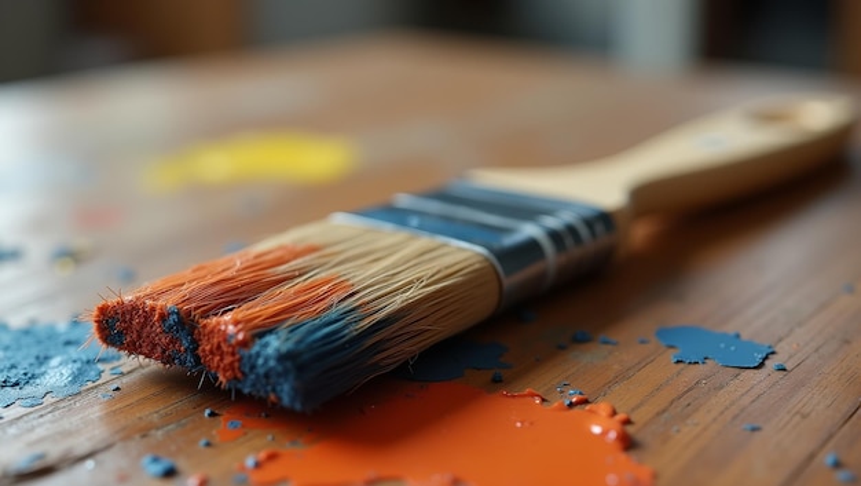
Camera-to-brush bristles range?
27.5 cm
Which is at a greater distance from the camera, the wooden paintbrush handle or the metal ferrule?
The wooden paintbrush handle
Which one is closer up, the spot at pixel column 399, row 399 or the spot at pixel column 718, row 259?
The spot at pixel column 399, row 399
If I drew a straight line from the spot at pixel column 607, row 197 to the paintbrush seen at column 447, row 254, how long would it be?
5.5 cm
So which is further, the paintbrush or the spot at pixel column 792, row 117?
The spot at pixel column 792, row 117
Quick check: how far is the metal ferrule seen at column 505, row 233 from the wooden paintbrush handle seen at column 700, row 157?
8.5 cm
